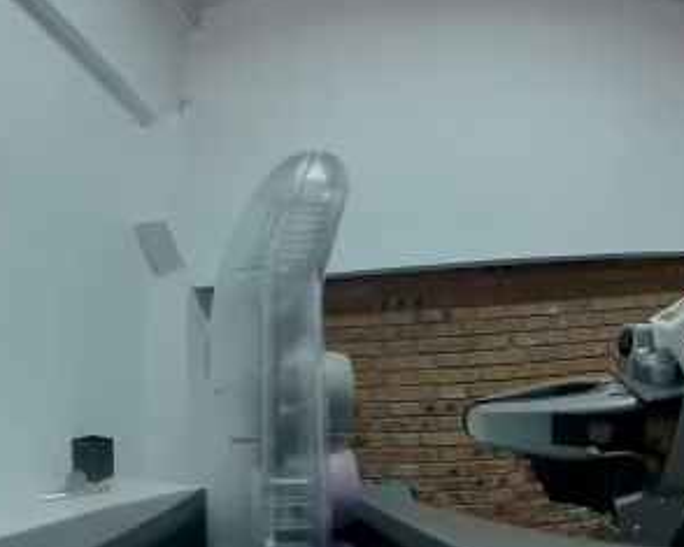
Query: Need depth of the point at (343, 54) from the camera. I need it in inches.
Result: About 68.0 in.
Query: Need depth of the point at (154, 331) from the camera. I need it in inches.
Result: About 52.9 in.
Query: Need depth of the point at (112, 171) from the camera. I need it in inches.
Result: About 47.1 in.
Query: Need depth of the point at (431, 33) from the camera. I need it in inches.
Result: About 68.8 in.
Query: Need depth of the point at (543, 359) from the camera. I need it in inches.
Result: About 58.5 in.
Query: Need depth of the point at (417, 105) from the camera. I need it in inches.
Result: About 64.5 in.
